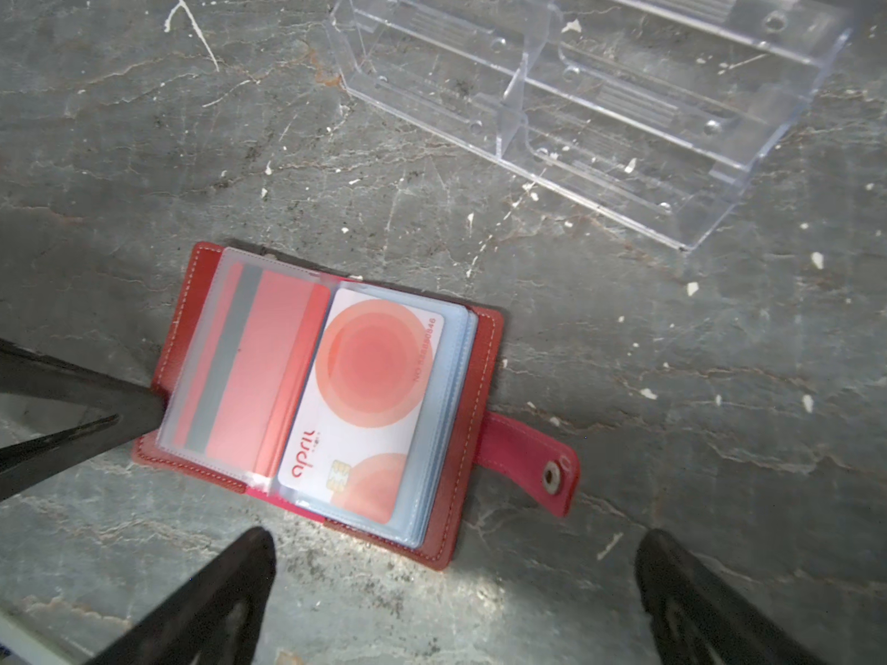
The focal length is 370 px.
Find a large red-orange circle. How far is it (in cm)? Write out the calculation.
Position in the image: (376, 354)
Opposite edges: (320, 347), (427, 380)
Size in the image = sqrt((427 - 320)^2 + (380 - 347)^2) = 112 px
Real size ≈ 5.2 cm
Distance = focal length * real size / size in the image = 370 * 5.2 / 112 = 17.2 cm
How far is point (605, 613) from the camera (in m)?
0.145
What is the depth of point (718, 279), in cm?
16.1
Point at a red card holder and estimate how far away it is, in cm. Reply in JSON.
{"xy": [494, 441], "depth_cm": 15.5}
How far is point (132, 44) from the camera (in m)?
0.245
